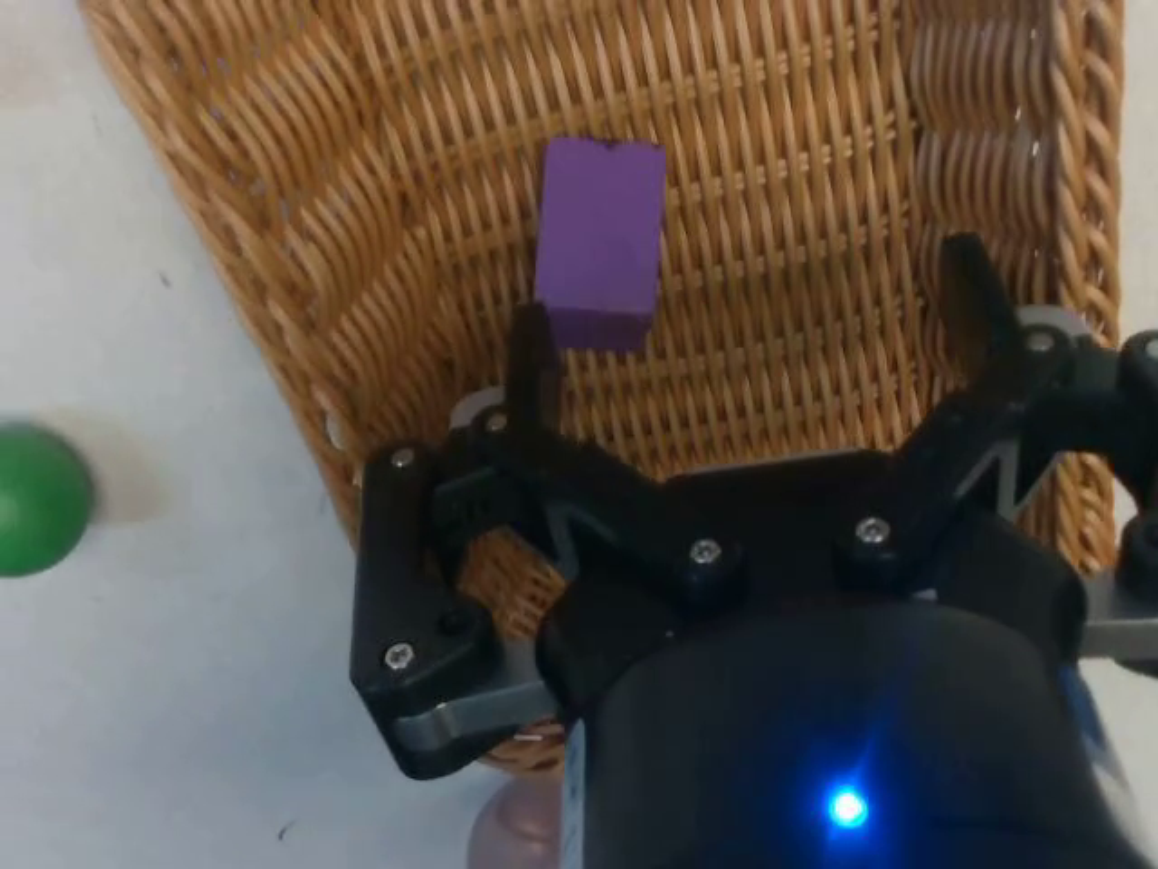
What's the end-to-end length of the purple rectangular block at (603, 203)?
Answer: 5.3 cm, roughly.
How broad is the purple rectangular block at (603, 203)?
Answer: About 3.0 cm, judging by the image.
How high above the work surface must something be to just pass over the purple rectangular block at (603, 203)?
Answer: Its top is 4.1 cm up.
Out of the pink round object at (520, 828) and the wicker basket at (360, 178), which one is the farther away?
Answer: I'd go with the pink round object.
